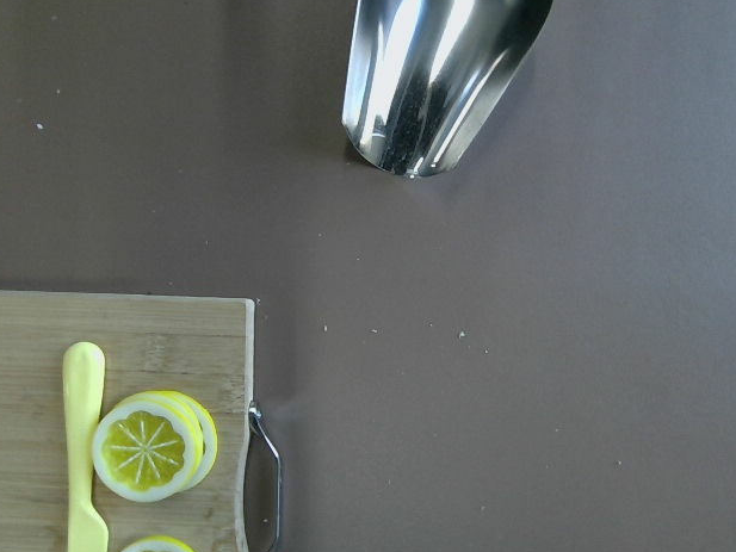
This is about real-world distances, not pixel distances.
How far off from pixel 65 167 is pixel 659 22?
35.6cm

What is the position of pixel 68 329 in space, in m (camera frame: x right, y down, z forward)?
(-0.171, 0.031, 0.315)

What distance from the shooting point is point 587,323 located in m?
0.326

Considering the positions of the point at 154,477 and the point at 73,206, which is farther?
the point at 73,206

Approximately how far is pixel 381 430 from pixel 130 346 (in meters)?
0.154

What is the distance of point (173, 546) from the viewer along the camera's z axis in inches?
12.26

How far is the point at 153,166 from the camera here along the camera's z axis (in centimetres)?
32.6

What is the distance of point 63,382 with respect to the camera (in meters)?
0.310

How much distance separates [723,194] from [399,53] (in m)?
0.205

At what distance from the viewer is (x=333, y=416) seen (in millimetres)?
332

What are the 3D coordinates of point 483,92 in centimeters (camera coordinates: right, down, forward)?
(6.2, -9.8, 29.5)

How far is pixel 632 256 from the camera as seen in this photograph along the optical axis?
1.062 feet

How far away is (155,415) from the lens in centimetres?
30.2

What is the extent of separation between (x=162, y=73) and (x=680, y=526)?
41.0cm

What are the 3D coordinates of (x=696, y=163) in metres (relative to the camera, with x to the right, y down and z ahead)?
(0.190, -0.065, 0.320)

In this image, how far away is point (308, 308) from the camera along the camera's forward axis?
1.078 ft

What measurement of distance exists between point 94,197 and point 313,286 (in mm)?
140

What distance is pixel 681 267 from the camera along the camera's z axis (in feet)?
1.061

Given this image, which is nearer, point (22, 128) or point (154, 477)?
point (154, 477)

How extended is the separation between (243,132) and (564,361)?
0.764 feet

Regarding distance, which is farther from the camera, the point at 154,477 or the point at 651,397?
the point at 651,397
